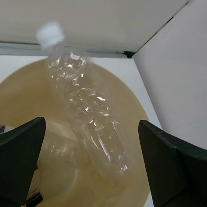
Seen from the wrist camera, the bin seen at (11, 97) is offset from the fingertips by 112 mm left.
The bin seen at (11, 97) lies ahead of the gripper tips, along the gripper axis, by 70 mm.
